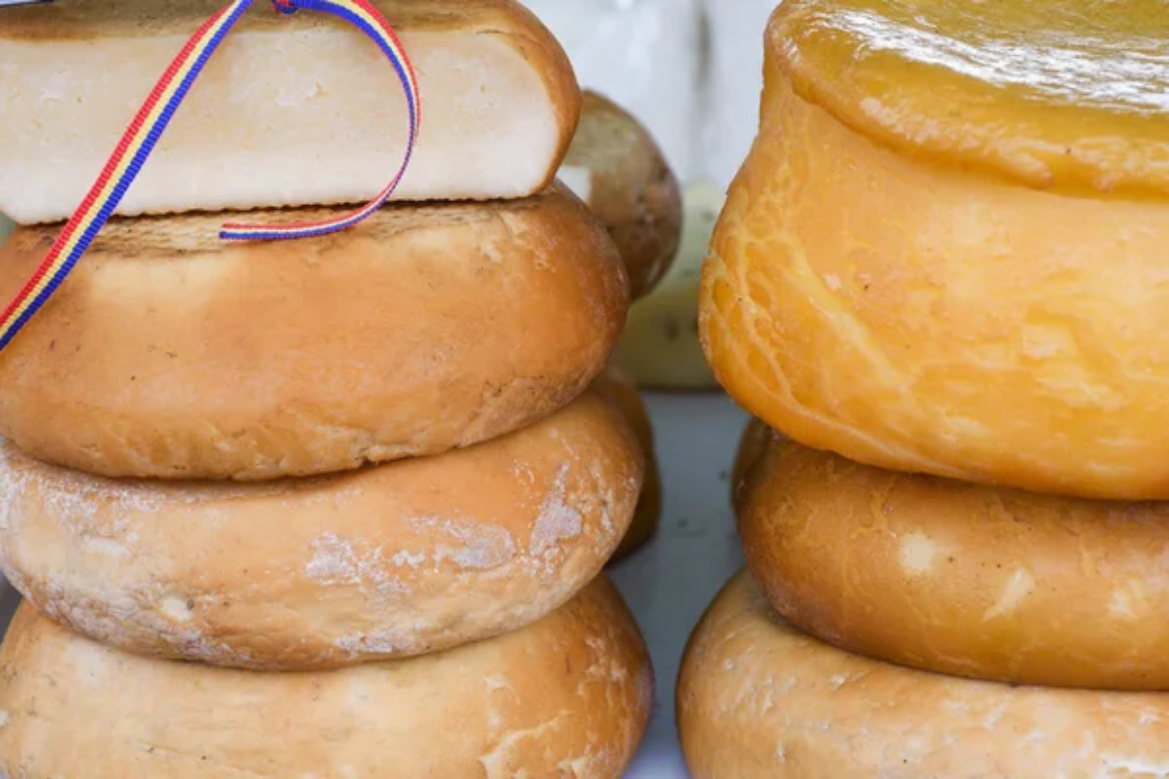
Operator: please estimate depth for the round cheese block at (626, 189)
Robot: Approx. 34.0 inches
